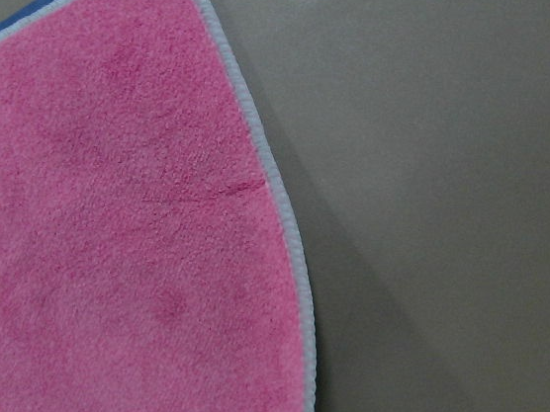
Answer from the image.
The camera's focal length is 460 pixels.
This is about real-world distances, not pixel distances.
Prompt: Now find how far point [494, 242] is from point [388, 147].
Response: I get 2.3 inches.

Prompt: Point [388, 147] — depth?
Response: Roughly 7.8 inches.

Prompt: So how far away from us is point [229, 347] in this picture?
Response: Its depth is about 7.8 inches.

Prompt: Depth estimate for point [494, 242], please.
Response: 7.4 inches, roughly.

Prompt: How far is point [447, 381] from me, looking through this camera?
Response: Looks like 7.4 inches.

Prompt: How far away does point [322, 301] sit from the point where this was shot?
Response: The camera is 7.8 inches from point [322, 301].

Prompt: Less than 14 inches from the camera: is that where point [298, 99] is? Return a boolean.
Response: true

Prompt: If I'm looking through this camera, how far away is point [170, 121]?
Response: 8.4 inches, roughly.

